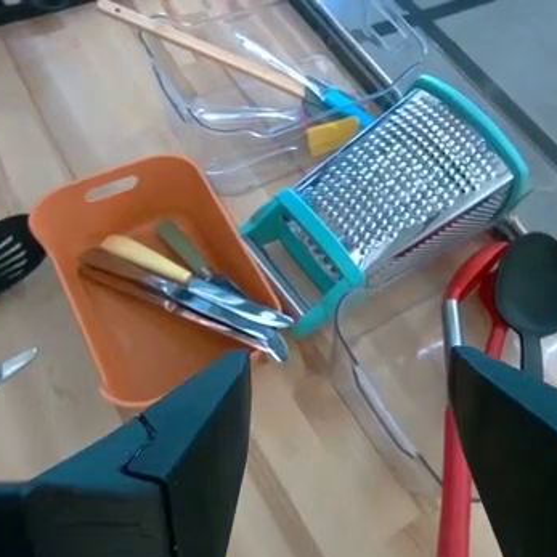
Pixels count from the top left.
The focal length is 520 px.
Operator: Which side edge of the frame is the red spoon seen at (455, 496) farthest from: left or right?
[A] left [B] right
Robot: [A] left
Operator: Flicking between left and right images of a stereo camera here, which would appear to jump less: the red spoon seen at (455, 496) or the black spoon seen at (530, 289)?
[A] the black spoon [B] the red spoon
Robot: [A] the black spoon
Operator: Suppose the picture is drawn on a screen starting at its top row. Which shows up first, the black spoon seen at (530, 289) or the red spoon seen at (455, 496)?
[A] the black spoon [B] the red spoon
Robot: [A] the black spoon
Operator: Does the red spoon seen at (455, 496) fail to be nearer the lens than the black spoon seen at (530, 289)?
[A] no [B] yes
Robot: [A] no
